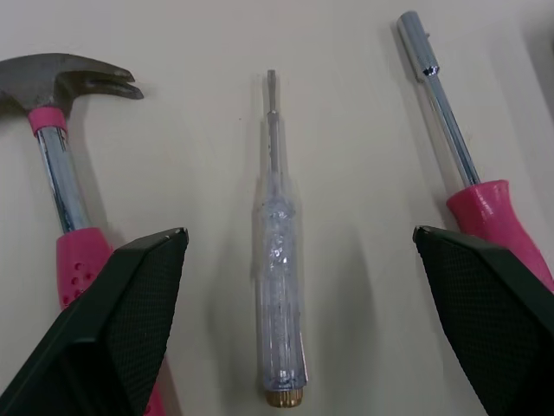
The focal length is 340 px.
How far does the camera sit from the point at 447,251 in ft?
0.274

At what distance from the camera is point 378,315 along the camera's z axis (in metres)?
0.131

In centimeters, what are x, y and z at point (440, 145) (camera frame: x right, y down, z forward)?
(7.3, -2.8, 15.0)

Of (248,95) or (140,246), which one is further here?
(248,95)

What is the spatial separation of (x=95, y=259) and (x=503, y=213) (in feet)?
0.482

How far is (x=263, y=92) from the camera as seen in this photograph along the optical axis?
152 millimetres

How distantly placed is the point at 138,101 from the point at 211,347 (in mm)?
109

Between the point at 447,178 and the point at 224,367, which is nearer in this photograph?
the point at 224,367

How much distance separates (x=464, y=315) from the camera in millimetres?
77

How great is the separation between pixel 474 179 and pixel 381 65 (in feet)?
0.229

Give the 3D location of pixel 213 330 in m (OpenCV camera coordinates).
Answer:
(-0.024, 0.046, 0.128)

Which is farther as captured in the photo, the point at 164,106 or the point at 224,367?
the point at 164,106

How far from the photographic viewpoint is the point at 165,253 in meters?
0.085

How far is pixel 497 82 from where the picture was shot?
16.1 centimetres

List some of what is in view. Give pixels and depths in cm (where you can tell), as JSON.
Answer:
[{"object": "hammer", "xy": [58, 172], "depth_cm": 12.5}, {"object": "pink screwdriver", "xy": [490, 204], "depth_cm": 12.7}, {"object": "clear screwdriver", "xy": [280, 259]}]

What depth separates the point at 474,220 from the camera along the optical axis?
5.02 inches

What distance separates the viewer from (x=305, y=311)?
0.131 meters
